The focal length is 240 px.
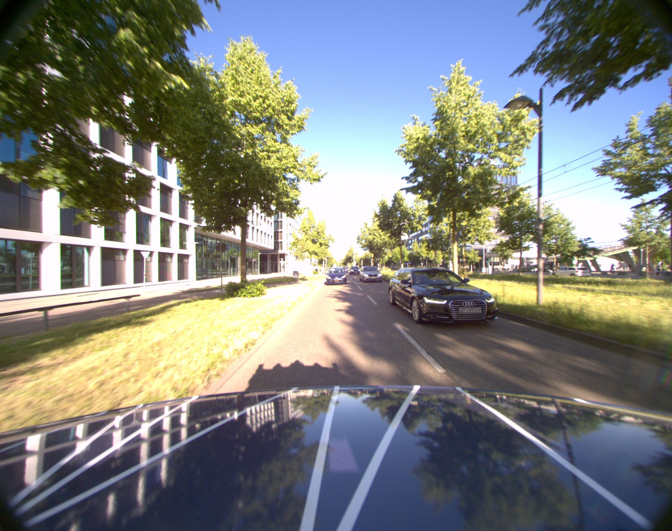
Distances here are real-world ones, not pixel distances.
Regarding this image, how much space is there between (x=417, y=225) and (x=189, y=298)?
58.5 feet

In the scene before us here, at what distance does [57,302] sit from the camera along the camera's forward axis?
40.7ft

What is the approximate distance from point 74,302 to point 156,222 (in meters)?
11.8

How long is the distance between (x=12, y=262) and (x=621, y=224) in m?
46.3

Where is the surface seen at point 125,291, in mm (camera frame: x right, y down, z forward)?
(-15853, 1749, 17618)

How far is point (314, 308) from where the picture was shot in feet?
31.1

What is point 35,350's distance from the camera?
4.80 meters

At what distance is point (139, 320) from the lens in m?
7.17

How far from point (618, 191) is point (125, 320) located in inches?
978

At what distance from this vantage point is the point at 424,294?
6.74 m

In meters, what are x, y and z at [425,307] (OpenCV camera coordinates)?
(2.39, 1.06, 6.40)

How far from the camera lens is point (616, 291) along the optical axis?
1250 cm

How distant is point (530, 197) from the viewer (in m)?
22.1

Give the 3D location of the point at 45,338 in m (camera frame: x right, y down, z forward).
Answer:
(-7.19, 1.73, 5.82)

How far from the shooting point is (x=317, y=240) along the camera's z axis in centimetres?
4065

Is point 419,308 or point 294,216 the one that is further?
point 294,216

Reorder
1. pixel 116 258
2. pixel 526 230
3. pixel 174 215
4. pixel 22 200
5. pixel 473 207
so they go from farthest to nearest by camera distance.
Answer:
pixel 174 215, pixel 526 230, pixel 116 258, pixel 22 200, pixel 473 207

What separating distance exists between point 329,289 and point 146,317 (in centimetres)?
1096

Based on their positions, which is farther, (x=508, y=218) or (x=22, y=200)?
(x=508, y=218)

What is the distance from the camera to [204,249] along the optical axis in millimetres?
34121

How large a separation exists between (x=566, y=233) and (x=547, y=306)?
32.7 metres

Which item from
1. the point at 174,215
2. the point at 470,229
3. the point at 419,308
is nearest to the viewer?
the point at 419,308

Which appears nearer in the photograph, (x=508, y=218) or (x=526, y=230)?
(x=526, y=230)
